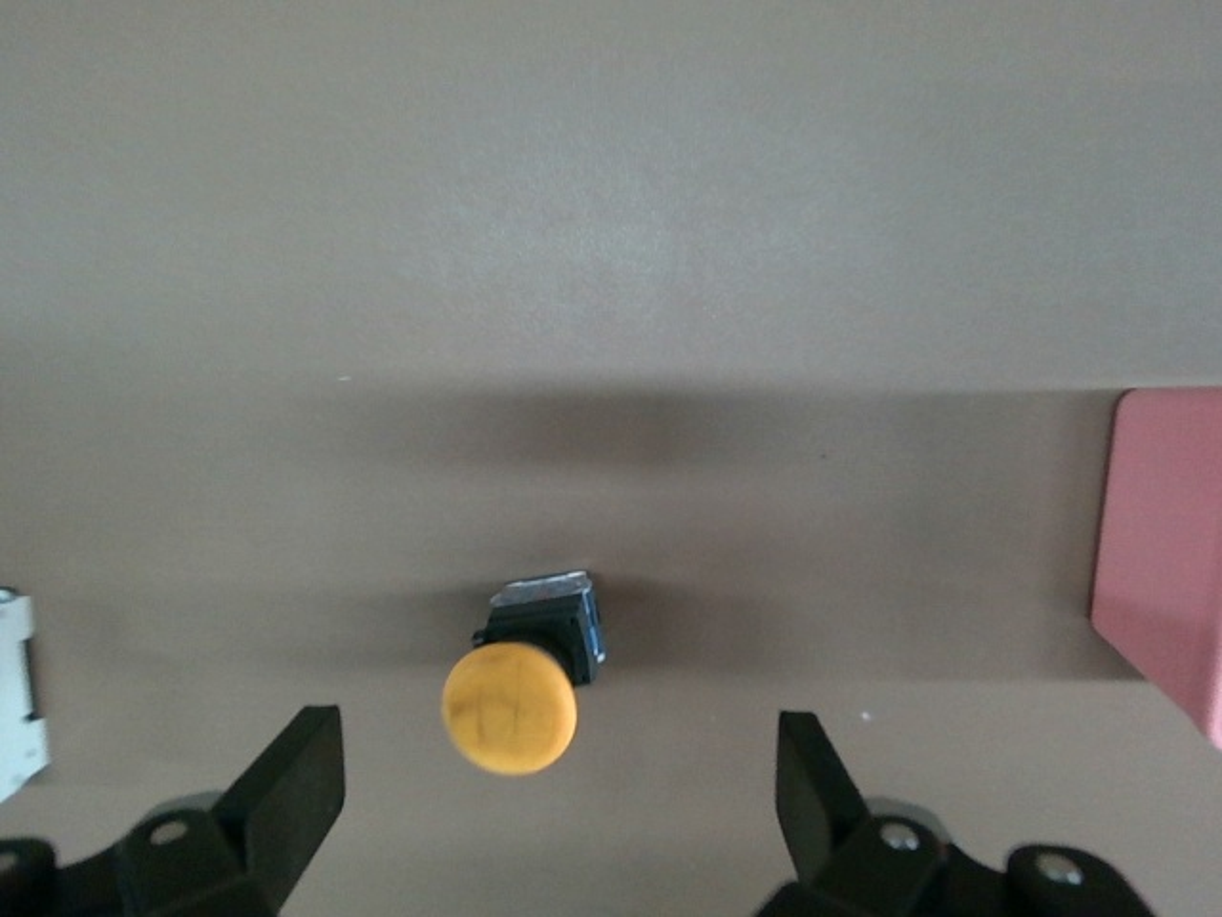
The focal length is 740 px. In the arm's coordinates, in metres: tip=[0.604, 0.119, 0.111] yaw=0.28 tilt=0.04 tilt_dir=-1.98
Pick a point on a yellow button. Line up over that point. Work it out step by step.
Yellow button: pixel (506, 696)
Spot straight below the gripper: (589, 586)
Error right in the picture ≈ -0.021 m
Error up in the picture ≈ -0.012 m
Picture right, in the arm's axes = (cos(yaw), sin(yaw)) = (cos(0.28), sin(0.28)) = (0.961, 0.276)
Picture up, in the arm's axes = (-sin(yaw), cos(yaw)) = (-0.276, 0.961)
Move = error right · picture right + error up · picture up = -0.021 · (0.961, 0.276) + (-0.012) · (-0.276, 0.961) = (-0.017, -0.017) m
New position = tip + move = (0.604, 0.119) + (-0.017, -0.017) = (0.587, 0.102) m
Length of the move = √((-0.017)² + (-0.017)²) = 0.024 m
Lined up before the move (within 0.02 m)? 0.024 ≥ 0.02, so no
